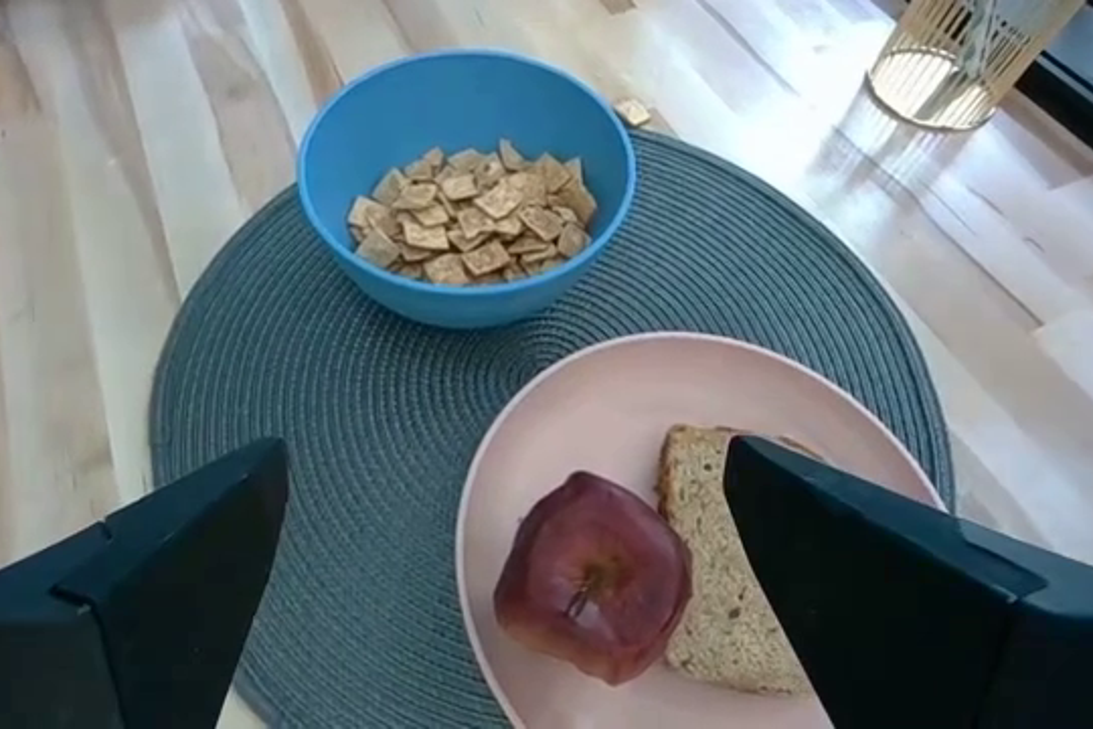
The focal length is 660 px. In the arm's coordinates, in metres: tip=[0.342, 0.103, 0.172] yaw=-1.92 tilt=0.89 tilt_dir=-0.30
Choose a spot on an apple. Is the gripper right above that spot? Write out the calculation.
Apple: at (596, 578)
Spot straight below the gripper: (520, 598)
Offset right in the image: about 0.024 m
Offset up in the image: about 0.005 m
Image right, in the arm's axes = (cos(yaw), sin(yaw)) = (cos(-1.92), sin(-1.92)) = (-0.342, -0.940)
Image up, in the arm's axes = (-sin(yaw), cos(yaw)) = (0.940, -0.342)
Move = offset right * image right + offset up * image up = 0.024 * (-0.342, -0.940) + 0.005 * (0.940, -0.342) = (-0.004, -0.024) m
Target = tip + move = (0.342, 0.103) + (-0.004, -0.024) = (0.338, 0.079) m
Distance to move = sqrt((-0.004)^2 + (-0.024)^2) = 0.024 m
Lined up (within 0.02 m)? 0.024 >= 0.02, so no
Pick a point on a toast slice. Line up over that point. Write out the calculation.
Toast slice: at (731, 649)
Spot straight below the gripper: (520, 598)
Offset right in the image: about 0.079 m
Offset up in the image: about -0.009 m
Image right, in the arm's axes = (cos(yaw), sin(yaw)) = (cos(-1.92), sin(-1.92)) = (-0.342, -0.940)
Image up, in the arm's axes = (-sin(yaw), cos(yaw)) = (0.940, -0.342)
Move = offset right * image right + offset up * image up = 0.079 * (-0.342, -0.940) + (-0.009) * (0.940, -0.342) = (-0.035, -0.071) m
Target = tip + move = (0.342, 0.103) + (-0.035, -0.071) = (0.307, 0.032) m
Distance to move = sqrt((-0.035)^2 + (-0.071)^2) = 0.079 m
Lined up before moving (within 0.02 m)? 0.079 >= 0.02, so no
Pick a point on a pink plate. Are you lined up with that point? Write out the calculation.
Pink plate: at (587, 418)
Spot straight below the gripper: (520, 598)
Offset right in the image: about 0.036 m
Offset up in the image: about 0.090 m
Image right, in the arm's axes = (cos(yaw), sin(yaw)) = (cos(-1.92), sin(-1.92)) = (-0.342, -0.940)
Image up, in the arm's axes = (-sin(yaw), cos(yaw)) = (0.940, -0.342)
Move = offset right * image right + offset up * image up = 0.036 * (-0.342, -0.940) + 0.090 * (0.940, -0.342) = (0.072, -0.065) m
Target = tip + move = (0.342, 0.103) + (0.072, -0.065) = (0.414, 0.038) m
Distance to move = sqrt(0.072^2 + (-0.065)^2) = 0.097 m
Lined up (within 0.02 m)? 0.097 >= 0.02, so no
